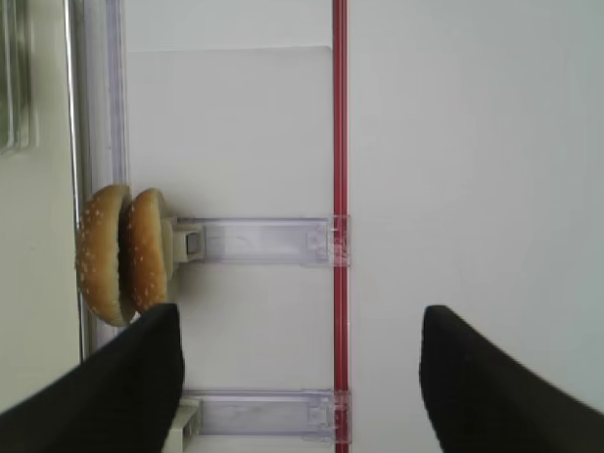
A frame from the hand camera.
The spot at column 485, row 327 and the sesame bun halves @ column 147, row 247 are 9.6 inches apart.
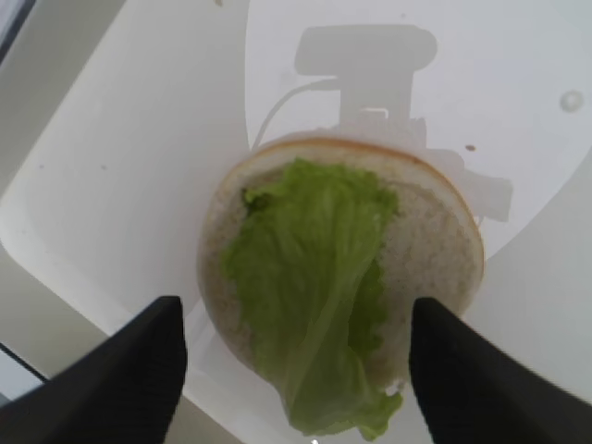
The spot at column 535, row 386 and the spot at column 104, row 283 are 5.8 inches apart.
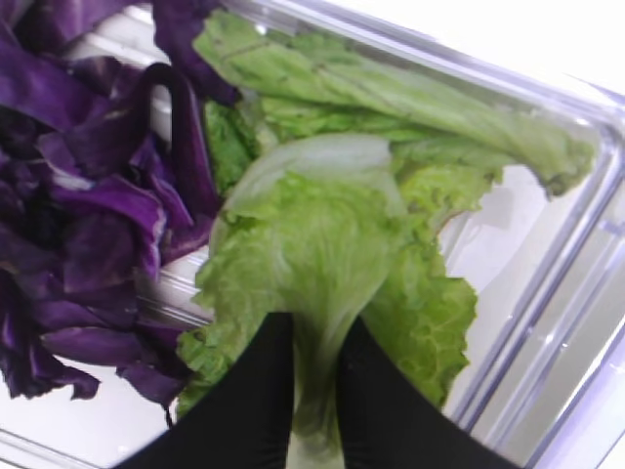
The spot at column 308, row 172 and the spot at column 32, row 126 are 2.9 inches apart.
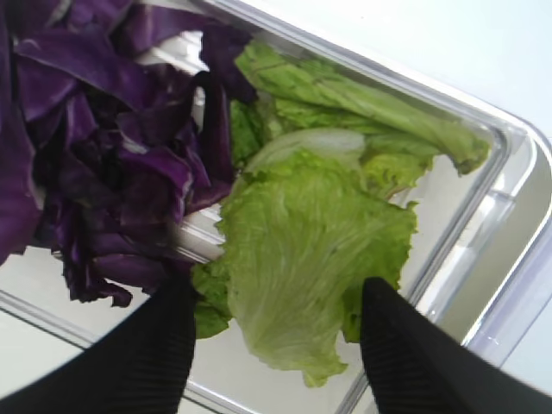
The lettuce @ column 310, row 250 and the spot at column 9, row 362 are 7.6 inches apart.
